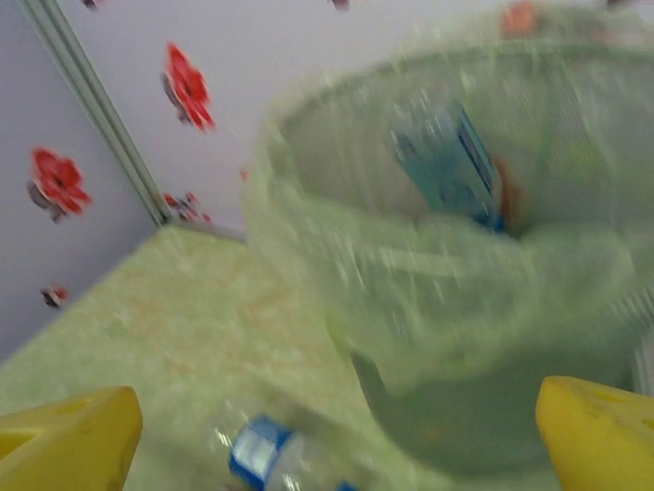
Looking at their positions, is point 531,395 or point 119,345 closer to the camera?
point 531,395

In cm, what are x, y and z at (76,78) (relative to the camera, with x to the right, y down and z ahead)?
(-39.3, -26.0, 61.0)

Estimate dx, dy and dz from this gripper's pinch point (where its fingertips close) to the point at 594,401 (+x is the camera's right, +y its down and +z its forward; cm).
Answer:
(4.9, -0.7, -1.8)

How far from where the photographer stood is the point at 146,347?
0.522 m

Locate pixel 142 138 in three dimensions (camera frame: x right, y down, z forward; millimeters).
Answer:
(-320, -184, 676)

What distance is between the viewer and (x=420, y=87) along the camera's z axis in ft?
1.105

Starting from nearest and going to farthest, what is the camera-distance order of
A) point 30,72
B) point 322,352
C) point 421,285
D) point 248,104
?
point 421,285
point 322,352
point 248,104
point 30,72

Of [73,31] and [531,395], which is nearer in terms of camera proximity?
[531,395]

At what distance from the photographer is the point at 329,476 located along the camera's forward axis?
0.326m

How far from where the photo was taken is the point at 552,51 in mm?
297

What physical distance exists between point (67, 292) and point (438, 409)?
668mm

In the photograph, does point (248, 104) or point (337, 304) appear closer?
point (337, 304)

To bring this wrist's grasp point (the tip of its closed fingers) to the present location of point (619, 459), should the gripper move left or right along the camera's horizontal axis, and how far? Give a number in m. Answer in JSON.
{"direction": "right", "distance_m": 0.048}

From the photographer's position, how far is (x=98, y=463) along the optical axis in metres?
0.080

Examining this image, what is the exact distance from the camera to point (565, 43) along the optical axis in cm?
29.1

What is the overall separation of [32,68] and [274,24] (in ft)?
1.317

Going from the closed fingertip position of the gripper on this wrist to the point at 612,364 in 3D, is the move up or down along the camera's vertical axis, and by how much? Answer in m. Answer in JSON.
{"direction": "down", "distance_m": 0.030}

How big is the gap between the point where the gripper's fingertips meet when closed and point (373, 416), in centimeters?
33.3

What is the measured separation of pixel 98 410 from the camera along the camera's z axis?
8.0cm

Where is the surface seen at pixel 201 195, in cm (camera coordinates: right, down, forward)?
(-22.6, -8.9, 70.1)

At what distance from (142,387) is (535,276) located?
479 mm

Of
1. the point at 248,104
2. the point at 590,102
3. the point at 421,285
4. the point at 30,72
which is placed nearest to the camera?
the point at 421,285

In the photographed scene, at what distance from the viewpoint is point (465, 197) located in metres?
0.346

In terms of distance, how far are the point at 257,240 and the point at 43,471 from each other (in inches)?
5.48

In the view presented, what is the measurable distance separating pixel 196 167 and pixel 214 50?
215mm

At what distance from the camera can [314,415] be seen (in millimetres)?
410

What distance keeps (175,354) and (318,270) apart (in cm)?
40.4
